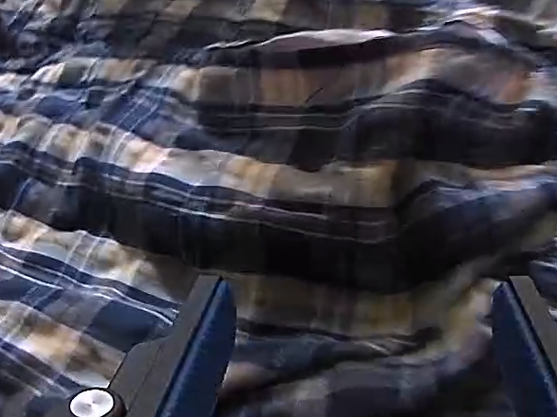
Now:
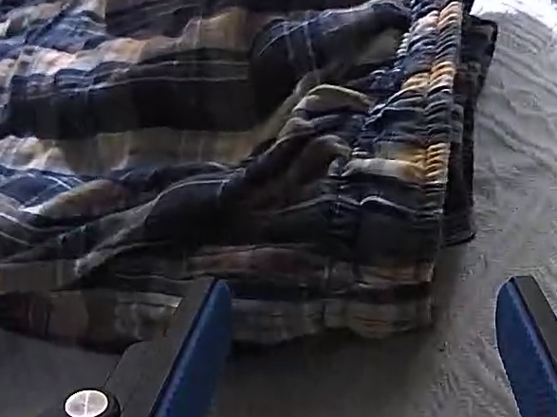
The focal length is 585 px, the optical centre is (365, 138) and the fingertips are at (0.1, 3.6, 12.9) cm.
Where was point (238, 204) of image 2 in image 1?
[428, 413]
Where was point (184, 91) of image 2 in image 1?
[333, 252]
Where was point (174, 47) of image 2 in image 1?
[319, 197]
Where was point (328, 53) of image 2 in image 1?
[498, 242]
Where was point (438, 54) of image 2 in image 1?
out of view
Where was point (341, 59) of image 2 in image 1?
[507, 247]
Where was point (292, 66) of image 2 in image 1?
[456, 247]
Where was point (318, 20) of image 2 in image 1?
[482, 195]
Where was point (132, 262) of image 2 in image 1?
out of view
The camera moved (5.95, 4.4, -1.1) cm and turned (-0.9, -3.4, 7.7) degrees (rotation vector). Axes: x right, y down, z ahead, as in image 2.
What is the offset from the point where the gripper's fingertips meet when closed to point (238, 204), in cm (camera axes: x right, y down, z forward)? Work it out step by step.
Same point in image 1: (428, 413)
Lens distortion: large, but it mostly cancels out here
Without the rotation = (428, 413) rotated by (0.9, 3.4, -7.7) degrees = (499, 391)
Shift in x = 499 - 238 = 261 px
Pixels from centre = 499 - 365 = 134 px
Depth = (focal length * move right - pixels from centre * move ahead) / shift = (585 * 5.95 - 134 * (-1.1)) / 261 = (3480.75 - (-147.4)) / 261 = 3628.15 / 261 = 13.9 cm
Right of the camera = (x - centre x) * depth / focal length = (238 - 365) * 13.9 / 585 = -3.0 cm
Down from the camera = (y - centre y) * depth / focal length = (204 - 138) * 13.9 / 585 = 1.6 cm
From the fingertips = (right, down, depth) - fingertips = (-3.0, 1.6, 13.9) - (0.1, 3.6, 12.9) = (-3.1, -2.0, 1.0) cm
Between the fingers? maybe
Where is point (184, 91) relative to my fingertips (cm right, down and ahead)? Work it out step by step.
Same point in image 1: (333, 252)
Lens distortion: small
Without the rotation = (333, 252) rotated by (0.9, 3.4, -7.7) degrees = (383, 243)
Shift in x = 383 - 184 = 199 px
Pixels from centre = 383 - 365 = 18 px
Depth = (focal length * move right - pixels from centre * move ahead) / shift = (585 * 5.95 - 18 * (-1.1)) / 199 = (3480.75 - (-19.8)) / 199 = 3500.55 / 199 = 17.6 cm
Right of the camera: about -5.6 cm
Down from the camera: about -1.5 cm
From the fingertips = (right, down, depth) - fingertips = (-5.6, -1.5, 17.6) - (0.1, 3.6, 12.9) = (-5.7, -5.1, 4.7) cm
Between the fingers? no
